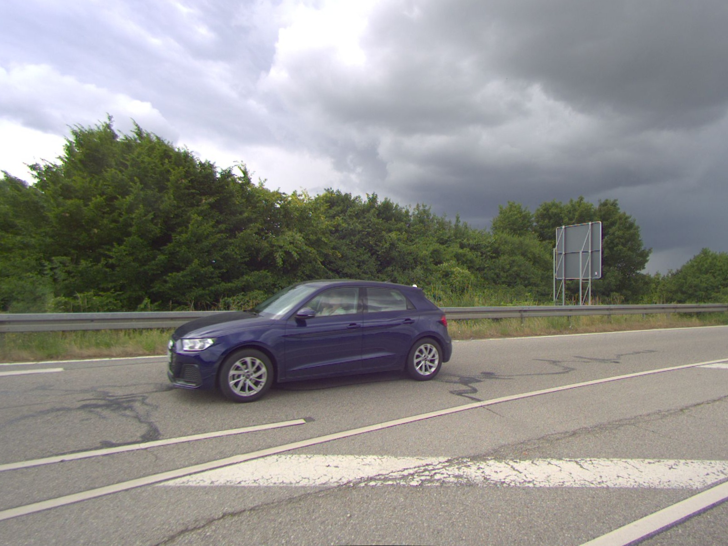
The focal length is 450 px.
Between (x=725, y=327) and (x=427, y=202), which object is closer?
(x=725, y=327)

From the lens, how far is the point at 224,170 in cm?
1705

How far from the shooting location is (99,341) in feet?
27.4

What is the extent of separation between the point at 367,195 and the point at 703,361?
2004cm

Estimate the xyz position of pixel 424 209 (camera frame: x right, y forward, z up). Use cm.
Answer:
(405, 2955, 402)

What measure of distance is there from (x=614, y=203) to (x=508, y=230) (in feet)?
26.3

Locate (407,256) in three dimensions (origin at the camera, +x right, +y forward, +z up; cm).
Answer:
(228, 2323, 82)

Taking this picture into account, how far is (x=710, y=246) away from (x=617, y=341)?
33977mm

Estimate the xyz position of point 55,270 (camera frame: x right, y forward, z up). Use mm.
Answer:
(-9124, 13730, 74)

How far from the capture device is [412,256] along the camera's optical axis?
2435cm

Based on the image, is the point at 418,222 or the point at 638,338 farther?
the point at 418,222

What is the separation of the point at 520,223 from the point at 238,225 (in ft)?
74.1

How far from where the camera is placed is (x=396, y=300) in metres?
6.93

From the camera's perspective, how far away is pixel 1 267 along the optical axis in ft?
44.5

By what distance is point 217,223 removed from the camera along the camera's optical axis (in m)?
15.6

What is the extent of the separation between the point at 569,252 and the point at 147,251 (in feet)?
49.2

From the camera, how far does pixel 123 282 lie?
1438 centimetres

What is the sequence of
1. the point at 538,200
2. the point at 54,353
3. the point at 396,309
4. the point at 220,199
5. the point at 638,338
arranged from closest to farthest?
the point at 396,309
the point at 54,353
the point at 638,338
the point at 220,199
the point at 538,200

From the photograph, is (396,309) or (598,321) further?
(598,321)

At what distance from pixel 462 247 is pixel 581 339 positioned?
14205mm

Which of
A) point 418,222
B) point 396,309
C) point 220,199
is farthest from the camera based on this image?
point 418,222

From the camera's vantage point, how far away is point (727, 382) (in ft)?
21.0

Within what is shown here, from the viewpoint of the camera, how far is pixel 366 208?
1013 inches
